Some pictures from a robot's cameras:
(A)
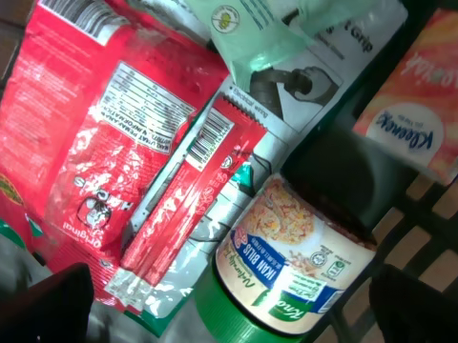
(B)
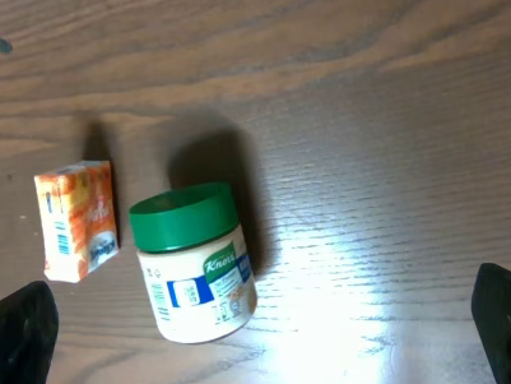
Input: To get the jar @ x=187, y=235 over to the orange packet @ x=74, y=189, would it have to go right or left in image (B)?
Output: Left.
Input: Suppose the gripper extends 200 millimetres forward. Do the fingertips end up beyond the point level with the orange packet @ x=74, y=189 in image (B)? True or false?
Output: True.
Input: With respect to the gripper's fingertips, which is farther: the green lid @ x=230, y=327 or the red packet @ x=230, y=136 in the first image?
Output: The red packet.
